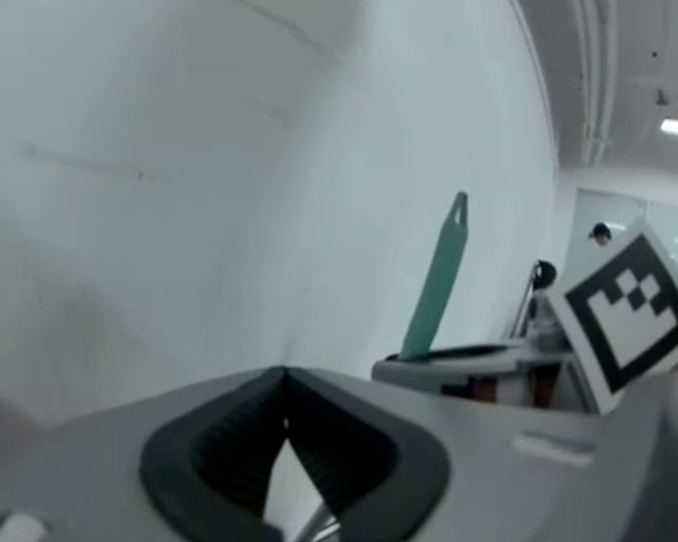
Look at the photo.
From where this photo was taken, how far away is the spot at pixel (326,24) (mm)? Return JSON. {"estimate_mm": 196}
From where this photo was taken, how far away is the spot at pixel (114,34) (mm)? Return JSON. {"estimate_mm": 85}
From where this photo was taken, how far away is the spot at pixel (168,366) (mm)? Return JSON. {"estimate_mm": 191}
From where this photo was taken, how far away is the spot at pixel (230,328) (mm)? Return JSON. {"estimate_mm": 225}
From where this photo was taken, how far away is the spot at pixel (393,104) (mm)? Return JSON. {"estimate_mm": 294}
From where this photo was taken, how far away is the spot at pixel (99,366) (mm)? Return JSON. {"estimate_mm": 146}
